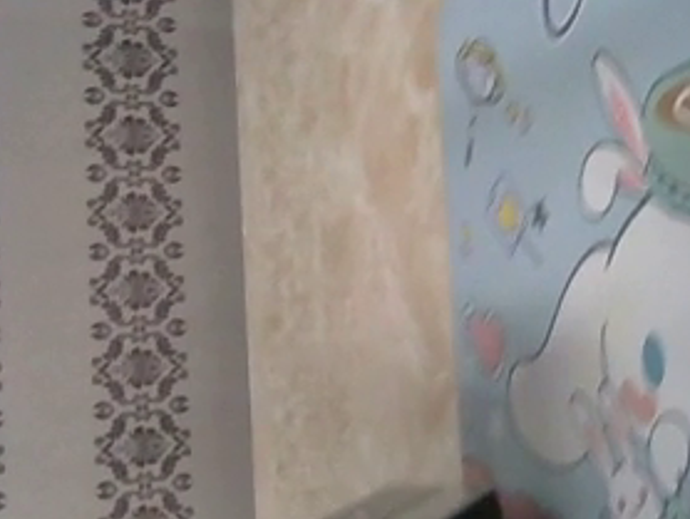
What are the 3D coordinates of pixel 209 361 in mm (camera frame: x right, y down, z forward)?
(-103, 80, 776)

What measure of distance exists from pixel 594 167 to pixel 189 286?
2.095ft

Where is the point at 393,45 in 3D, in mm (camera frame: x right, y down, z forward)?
(23, -96, 443)

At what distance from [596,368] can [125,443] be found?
2.092 ft

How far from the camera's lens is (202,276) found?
779 millimetres

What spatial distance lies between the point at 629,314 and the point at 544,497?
45mm

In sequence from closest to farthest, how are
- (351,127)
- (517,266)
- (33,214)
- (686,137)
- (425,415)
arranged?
(686,137) < (517,266) < (425,415) < (351,127) < (33,214)

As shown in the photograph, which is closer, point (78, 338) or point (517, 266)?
point (517, 266)

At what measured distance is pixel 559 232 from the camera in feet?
0.557

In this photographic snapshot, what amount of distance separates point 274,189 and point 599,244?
0.498m

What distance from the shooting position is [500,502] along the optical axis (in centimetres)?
19.3

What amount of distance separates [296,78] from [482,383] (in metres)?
0.417

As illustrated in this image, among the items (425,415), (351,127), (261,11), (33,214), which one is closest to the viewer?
(425,415)

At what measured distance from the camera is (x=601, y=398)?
15.9cm

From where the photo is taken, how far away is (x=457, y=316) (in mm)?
211

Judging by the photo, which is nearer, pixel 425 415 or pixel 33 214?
pixel 425 415

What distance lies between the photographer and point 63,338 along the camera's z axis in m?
0.744

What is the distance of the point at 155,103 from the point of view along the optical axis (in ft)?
2.559

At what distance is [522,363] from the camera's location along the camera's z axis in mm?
183

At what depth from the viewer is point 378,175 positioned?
46.5 cm

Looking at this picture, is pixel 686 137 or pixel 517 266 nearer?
pixel 686 137

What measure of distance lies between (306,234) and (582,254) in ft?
1.372

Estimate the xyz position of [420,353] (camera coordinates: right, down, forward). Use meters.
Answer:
(0.033, 0.041, 0.423)
